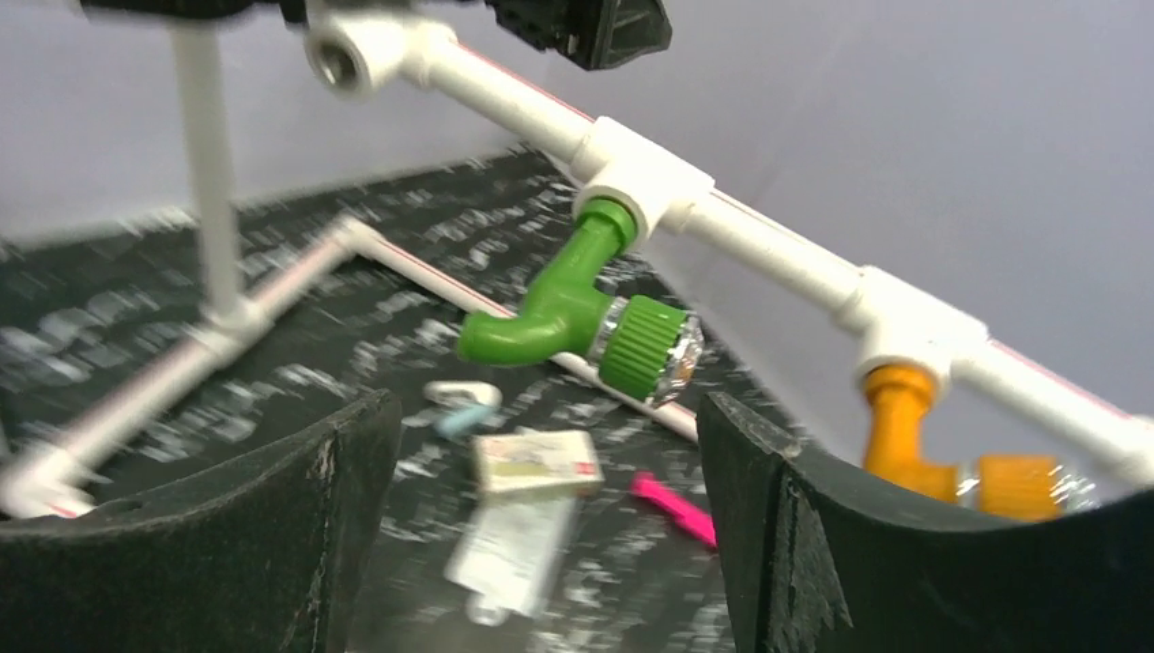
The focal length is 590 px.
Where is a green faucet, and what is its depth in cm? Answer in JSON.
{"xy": [634, 336], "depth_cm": 21.3}
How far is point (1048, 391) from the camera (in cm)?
27.6
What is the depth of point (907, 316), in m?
0.269
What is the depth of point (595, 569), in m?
0.554
